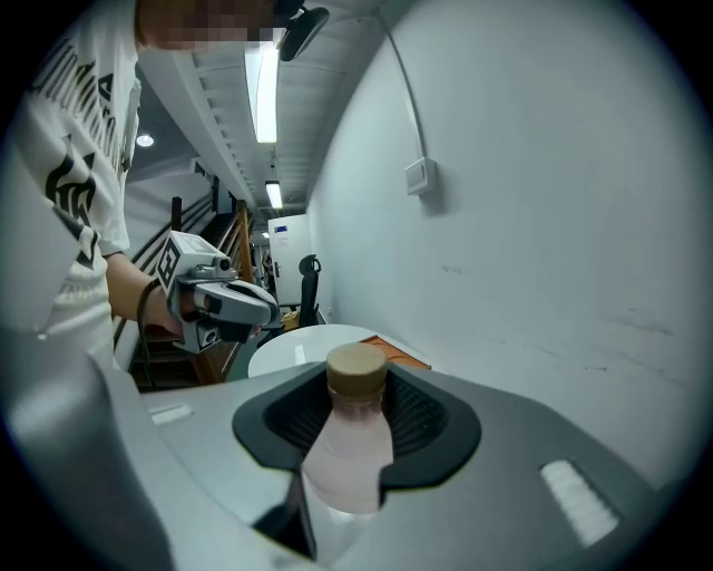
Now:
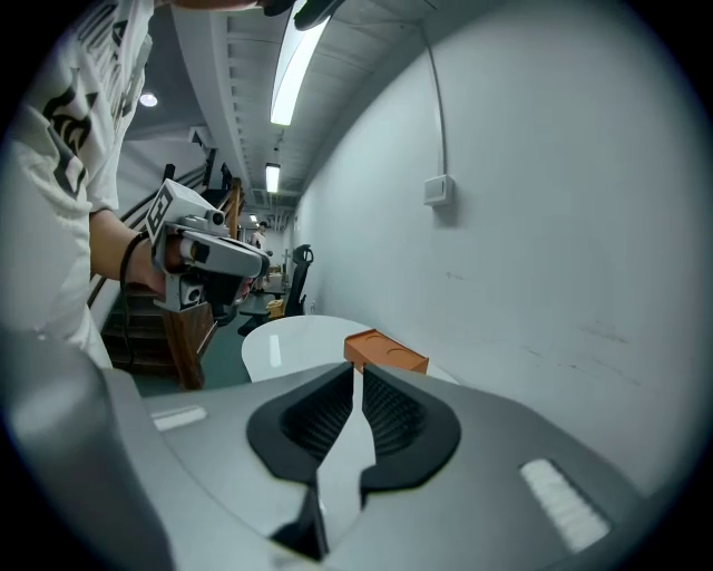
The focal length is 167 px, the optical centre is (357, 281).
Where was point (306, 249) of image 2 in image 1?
[313, 259]
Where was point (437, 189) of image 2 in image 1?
[417, 175]
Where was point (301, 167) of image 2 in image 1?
[299, 180]
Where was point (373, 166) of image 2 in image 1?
[359, 166]
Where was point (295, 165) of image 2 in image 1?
[294, 178]
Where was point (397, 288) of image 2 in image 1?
[398, 289]
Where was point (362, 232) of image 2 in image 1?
[360, 235]
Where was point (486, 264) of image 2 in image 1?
[484, 252]
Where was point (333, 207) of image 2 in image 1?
[333, 214]
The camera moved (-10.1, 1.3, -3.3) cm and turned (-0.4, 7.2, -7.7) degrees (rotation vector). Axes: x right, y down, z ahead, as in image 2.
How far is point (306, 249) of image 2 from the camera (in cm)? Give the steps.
Same point in image 1: (313, 259)
Lens distortion: small
Without the rotation = (313, 259) rotated by (0.4, -7.2, 7.7) degrees = (293, 249)
Disparity in x = 293 - 306 = -13 px
Pixels from centre = 293 - 357 = -64 px
Depth = (focal length * move right - pixels from centre * move ahead) / disparity = (167 * (-10.1) - (-64) * (-3.3)) / (-13) = (-1686.7 - 211.2) / (-13) = -1897.9 / (-13) = 146.0 cm
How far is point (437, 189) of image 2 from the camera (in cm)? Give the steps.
Same point in image 1: (417, 175)
Lens distortion: too large to triangulate
Depth by eye ≈ 48.0 cm
